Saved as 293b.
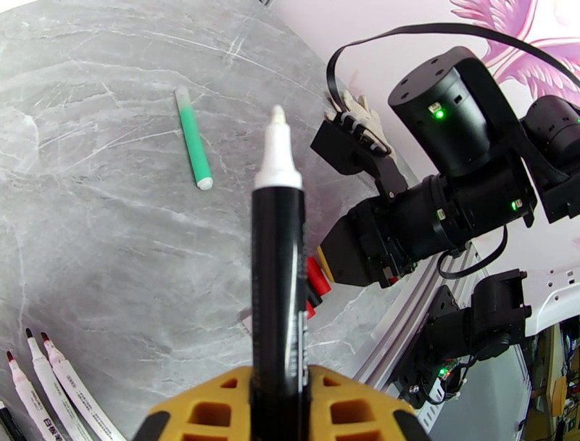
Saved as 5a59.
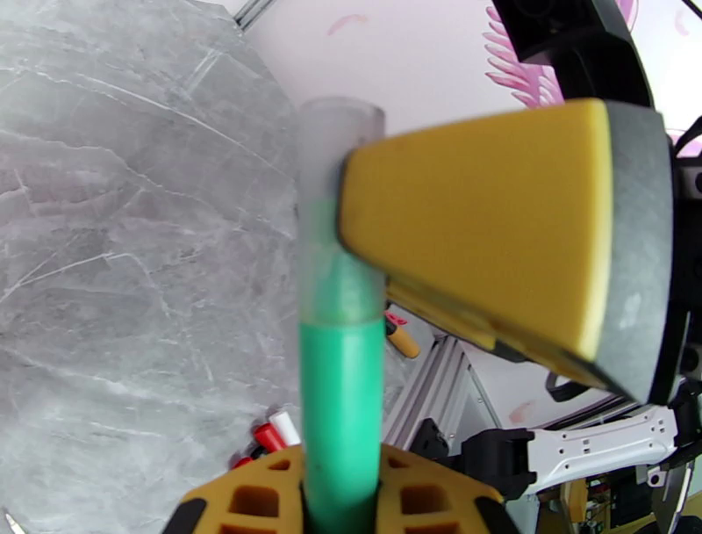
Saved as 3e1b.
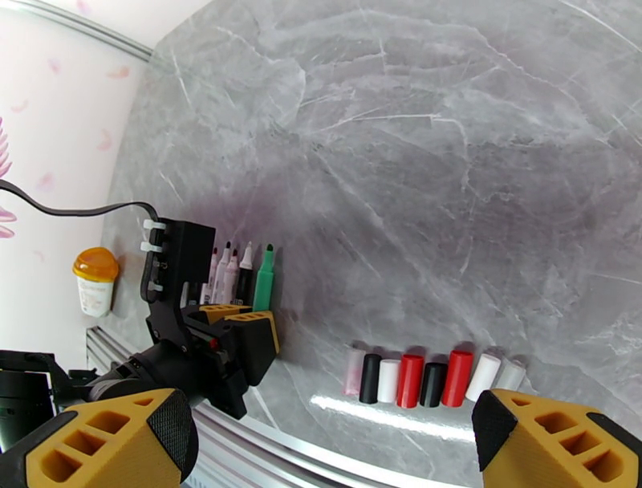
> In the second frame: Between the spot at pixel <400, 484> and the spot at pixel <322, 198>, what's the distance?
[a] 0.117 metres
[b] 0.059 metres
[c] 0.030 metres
b
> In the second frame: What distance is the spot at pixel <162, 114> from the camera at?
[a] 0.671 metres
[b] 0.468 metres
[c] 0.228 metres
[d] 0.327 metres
d
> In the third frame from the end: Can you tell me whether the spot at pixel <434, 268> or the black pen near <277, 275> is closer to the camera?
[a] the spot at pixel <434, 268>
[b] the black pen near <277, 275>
b
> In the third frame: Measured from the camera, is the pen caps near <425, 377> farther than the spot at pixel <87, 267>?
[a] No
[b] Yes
a
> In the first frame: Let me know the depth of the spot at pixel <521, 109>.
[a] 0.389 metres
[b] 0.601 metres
a
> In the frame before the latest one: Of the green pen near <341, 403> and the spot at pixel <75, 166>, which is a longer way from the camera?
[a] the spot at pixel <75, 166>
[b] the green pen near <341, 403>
a
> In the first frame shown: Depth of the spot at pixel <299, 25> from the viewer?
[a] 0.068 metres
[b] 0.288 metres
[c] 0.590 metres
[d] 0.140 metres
c
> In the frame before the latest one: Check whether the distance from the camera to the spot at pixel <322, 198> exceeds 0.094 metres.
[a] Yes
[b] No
b
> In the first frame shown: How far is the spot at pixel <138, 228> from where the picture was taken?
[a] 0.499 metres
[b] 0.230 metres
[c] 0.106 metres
b
